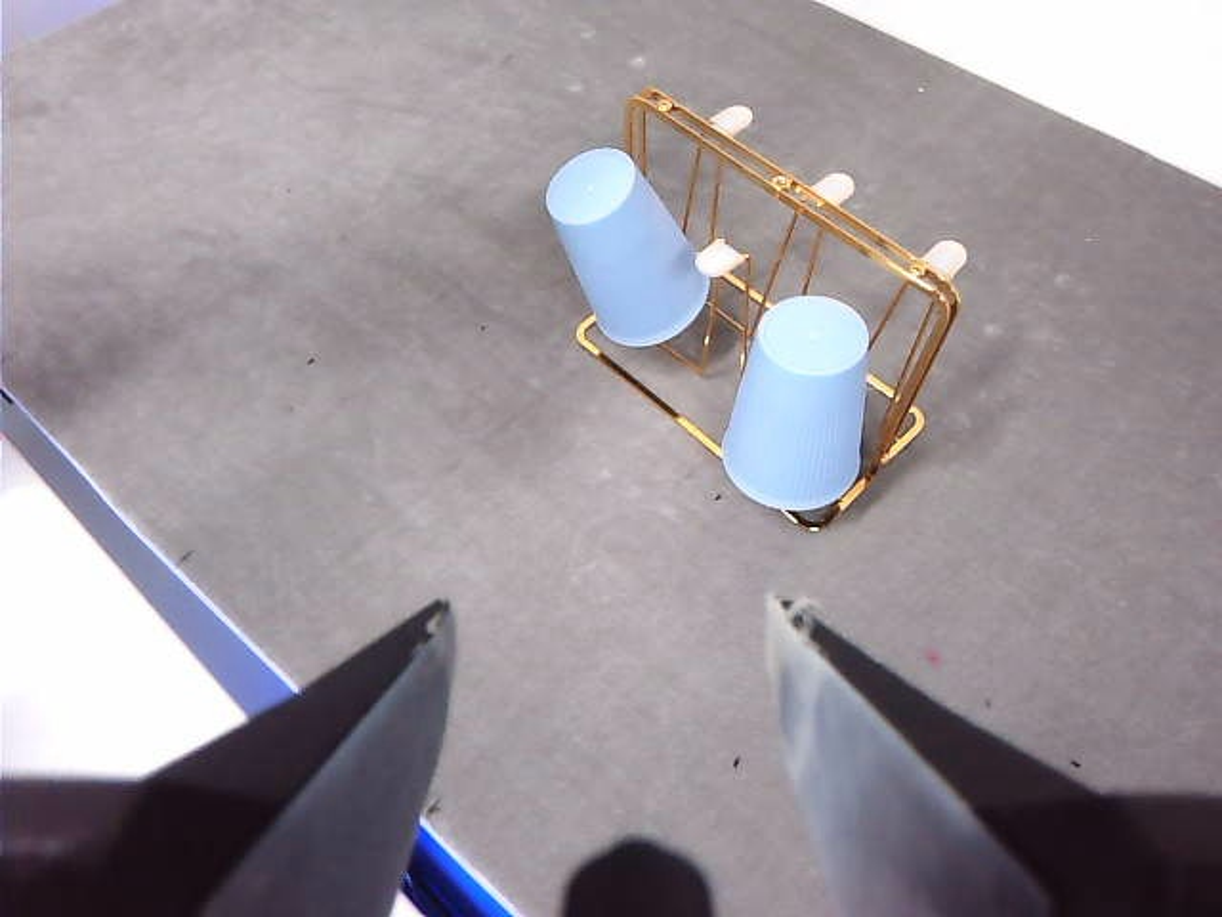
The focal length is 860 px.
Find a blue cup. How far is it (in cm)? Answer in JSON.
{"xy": [631, 253], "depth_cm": 45.2}
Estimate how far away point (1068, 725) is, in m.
0.479
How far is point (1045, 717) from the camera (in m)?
0.482
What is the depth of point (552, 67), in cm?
78.2
